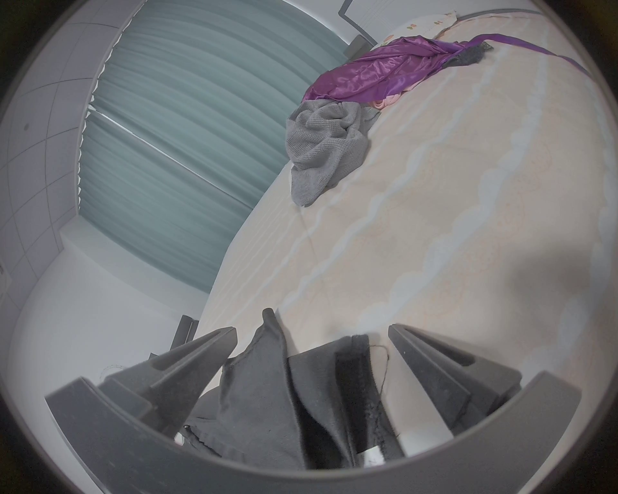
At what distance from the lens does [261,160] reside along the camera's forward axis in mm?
1255

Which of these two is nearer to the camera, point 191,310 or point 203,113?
point 203,113

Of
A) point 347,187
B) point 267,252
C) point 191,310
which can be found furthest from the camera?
point 191,310

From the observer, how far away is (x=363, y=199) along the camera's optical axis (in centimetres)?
16.9

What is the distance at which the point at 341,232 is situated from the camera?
17.3cm

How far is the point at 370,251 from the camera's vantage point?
0.422 feet

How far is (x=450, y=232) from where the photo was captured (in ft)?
0.269

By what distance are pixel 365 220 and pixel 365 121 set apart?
0.240 meters

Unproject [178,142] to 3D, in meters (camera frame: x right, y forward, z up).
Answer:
(-1.083, 1.029, 0.871)

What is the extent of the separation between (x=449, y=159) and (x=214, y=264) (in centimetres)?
219.6

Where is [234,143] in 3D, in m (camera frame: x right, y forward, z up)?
(-0.593, 1.137, 0.826)

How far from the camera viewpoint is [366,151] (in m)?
0.218

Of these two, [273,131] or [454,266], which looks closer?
[454,266]

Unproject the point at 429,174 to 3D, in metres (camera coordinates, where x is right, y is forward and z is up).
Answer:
(0.100, 0.112, 0.060)

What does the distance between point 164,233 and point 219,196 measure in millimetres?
871

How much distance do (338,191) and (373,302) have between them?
0.164 metres

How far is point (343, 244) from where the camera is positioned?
0.161 meters

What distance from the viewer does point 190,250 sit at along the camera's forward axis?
1.695 meters

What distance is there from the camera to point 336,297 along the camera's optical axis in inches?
5.23

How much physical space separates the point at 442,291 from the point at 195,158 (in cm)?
167.3

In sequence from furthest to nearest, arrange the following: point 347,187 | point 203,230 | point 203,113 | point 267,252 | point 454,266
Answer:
point 203,230
point 203,113
point 267,252
point 347,187
point 454,266

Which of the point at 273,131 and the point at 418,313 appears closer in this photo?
the point at 418,313

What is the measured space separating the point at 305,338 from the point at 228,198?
156.3cm
